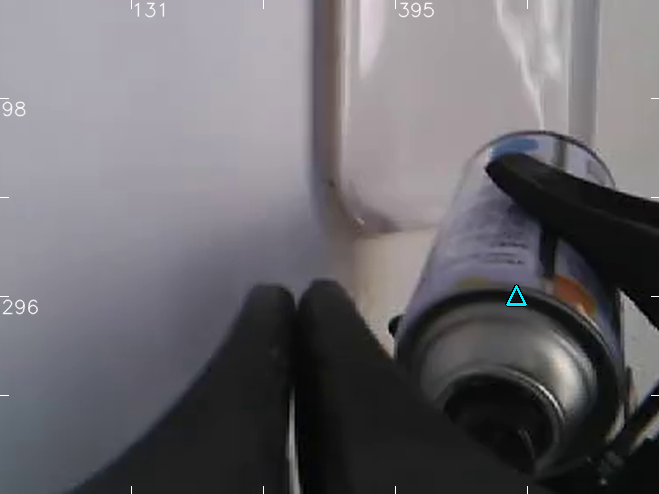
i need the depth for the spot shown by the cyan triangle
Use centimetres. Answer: 21.1 centimeters
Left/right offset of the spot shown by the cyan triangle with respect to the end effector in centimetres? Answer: right by 5.4 centimeters
